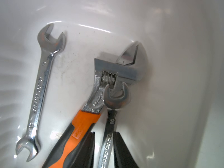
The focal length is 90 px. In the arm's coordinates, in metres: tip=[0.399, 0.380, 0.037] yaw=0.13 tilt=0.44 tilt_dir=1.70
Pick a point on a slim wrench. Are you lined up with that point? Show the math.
Slim wrench: pixel (110, 120)
Going straight down, the gripper lands at: (102, 128)
Error right in the image ≈ 0.008 m
Error up in the image ≈ 0.011 m
Image right, in the arm's axes = (cos(yaw), sin(yaw)) = (cos(0.13), sin(0.13)) = (0.992, 0.130)
Image up, in the arm's axes = (-sin(yaw), cos(yaw)) = (-0.130, 0.992)
Move = error right × image right + error up × image up = 0.008 × (0.992, 0.130) + 0.011 × (-0.130, 0.992) = (0.007, 0.012) m
New position = tip + move = (0.399, 0.380) + (0.007, 0.012) = (0.406, 0.392) m
Distance to move = √(0.007² + 0.012²) = 0.014 m
Lined up (within 0.02 m)? 0.014 < 0.02, so yes
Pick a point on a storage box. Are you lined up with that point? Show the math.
Storage box: pixel (91, 28)
Going straight down, the gripper lands at: (102, 128)
Error right in the image ≈ -0.013 m
Error up in the image ≈ 0.108 m
Image right, in the arm's axes = (cos(yaw), sin(yaw)) = (cos(0.13), sin(0.13)) = (0.992, 0.130)
Image up, in the arm's axes = (-sin(yaw), cos(yaw)) = (-0.130, 0.992)
Move = error right × image right + error up × image up = -0.013 × (0.992, 0.130) + 0.108 × (-0.130, 0.992) = (-0.027, 0.105) m
New position = tip + move = (0.399, 0.380) + (-0.027, 0.105) = (0.372, 0.485) m
Distance to move = √((-0.027)² + 0.105²) = 0.108 m
Lined up (within 0.02 m)? 0.108 ≥ 0.02, so no
